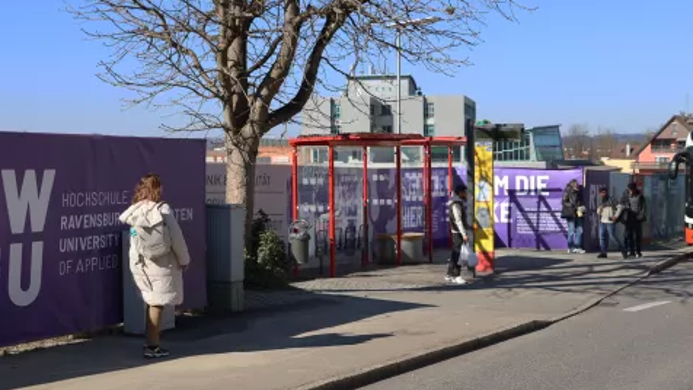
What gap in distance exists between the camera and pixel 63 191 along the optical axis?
991 centimetres

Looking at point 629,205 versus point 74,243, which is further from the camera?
point 629,205

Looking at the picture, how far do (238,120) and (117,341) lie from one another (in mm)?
5646

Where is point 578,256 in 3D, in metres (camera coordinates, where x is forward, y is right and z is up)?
(21.99, 5.46, -1.45)

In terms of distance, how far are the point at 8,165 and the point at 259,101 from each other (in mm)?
5859

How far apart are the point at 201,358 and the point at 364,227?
10117mm

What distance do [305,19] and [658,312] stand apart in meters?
6.82

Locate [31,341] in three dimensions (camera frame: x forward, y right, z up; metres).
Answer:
(9.59, -3.16, -1.47)

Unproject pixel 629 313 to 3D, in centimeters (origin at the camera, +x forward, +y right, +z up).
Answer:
(1337, 406, -170)

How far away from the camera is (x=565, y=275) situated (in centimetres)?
1811

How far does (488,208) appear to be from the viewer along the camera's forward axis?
705 inches

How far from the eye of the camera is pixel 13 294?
938 cm

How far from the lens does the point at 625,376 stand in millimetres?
8825

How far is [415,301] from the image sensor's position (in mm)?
13773

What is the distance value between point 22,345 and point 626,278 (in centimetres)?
1176

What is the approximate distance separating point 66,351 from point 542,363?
190 inches

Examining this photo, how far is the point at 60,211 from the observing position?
32.4ft

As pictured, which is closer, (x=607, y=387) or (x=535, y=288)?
(x=607, y=387)

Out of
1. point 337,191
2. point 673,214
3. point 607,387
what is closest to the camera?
point 607,387

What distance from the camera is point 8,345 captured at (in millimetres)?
9289

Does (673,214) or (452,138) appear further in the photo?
(673,214)

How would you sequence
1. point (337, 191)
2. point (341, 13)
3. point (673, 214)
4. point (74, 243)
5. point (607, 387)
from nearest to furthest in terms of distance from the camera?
point (607, 387)
point (74, 243)
point (341, 13)
point (337, 191)
point (673, 214)

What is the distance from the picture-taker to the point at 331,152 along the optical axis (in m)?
17.2
